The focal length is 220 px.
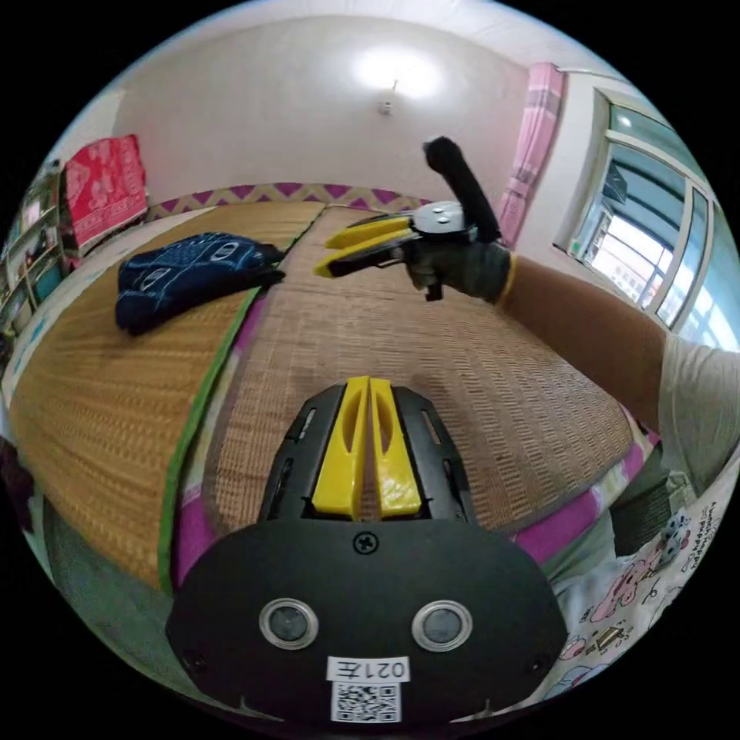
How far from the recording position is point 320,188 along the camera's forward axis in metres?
1.292

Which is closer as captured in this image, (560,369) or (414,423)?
(414,423)

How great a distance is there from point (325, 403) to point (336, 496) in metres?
0.046

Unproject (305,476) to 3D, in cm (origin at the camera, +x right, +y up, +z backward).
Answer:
(-2.3, -3.4, -6.8)

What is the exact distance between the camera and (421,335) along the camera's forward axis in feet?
1.215

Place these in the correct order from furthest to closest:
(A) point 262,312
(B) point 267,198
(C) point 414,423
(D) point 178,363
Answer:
(B) point 267,198 > (A) point 262,312 > (D) point 178,363 > (C) point 414,423

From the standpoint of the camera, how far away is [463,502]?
6.0cm

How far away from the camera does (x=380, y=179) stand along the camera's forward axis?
1.265 meters

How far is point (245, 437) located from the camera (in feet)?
0.650

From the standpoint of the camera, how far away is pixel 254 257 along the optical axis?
368 mm

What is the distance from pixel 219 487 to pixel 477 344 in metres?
0.445

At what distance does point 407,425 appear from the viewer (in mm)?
90

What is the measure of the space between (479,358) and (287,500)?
1.244 ft

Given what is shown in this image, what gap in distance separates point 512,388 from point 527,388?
0.137 feet

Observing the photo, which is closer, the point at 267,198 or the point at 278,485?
the point at 278,485

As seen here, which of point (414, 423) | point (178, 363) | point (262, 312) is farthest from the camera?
point (262, 312)

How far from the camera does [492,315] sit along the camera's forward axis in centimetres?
49.4

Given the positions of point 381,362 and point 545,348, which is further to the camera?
point 545,348

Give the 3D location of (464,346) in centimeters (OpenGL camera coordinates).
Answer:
(16.7, 5.4, -37.5)

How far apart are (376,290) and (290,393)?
305 millimetres

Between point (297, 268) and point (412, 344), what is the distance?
1.083 ft

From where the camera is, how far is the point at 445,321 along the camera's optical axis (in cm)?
41.9

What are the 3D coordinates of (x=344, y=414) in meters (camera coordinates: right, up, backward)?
(-0.013, -0.017, -0.097)
